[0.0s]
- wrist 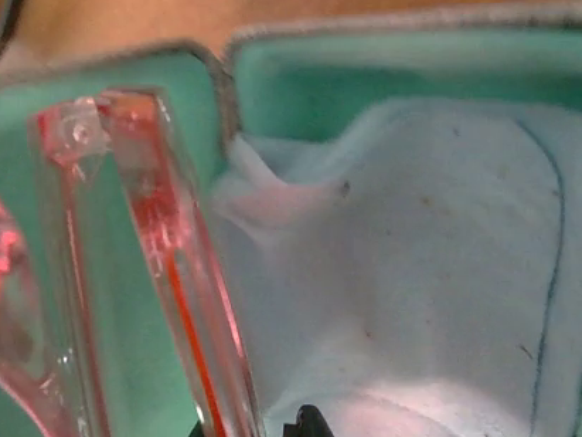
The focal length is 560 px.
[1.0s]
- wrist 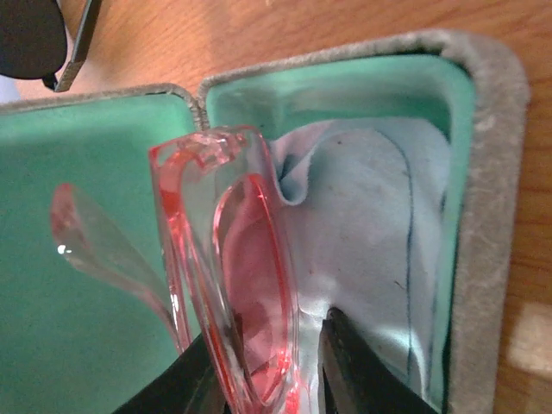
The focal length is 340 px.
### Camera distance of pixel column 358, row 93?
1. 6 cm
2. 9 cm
1

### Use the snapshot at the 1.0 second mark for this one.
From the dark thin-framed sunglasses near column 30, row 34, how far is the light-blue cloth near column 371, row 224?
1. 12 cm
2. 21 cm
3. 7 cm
2

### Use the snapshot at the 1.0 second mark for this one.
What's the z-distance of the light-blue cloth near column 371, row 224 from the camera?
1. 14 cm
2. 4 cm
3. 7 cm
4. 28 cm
3

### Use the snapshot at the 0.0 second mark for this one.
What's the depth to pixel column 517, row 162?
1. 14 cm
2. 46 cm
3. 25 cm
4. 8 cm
4

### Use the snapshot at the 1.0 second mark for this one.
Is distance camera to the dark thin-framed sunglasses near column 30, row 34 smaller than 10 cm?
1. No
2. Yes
1

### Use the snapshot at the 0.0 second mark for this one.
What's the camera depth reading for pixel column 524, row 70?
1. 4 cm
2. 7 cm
2

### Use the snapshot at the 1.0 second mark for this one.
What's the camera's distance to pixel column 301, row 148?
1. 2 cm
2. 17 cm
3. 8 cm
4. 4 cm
3

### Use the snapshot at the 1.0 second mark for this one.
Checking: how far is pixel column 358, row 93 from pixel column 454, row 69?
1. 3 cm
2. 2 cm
2

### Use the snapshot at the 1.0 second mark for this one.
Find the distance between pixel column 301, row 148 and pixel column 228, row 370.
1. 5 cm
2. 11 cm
1

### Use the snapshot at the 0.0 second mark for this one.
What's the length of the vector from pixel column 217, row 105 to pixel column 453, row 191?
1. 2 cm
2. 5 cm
2

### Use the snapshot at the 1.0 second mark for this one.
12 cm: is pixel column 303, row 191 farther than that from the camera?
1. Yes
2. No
2

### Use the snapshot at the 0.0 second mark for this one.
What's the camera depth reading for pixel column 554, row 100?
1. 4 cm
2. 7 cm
2

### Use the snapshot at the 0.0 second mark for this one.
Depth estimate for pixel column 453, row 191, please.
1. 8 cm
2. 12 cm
1

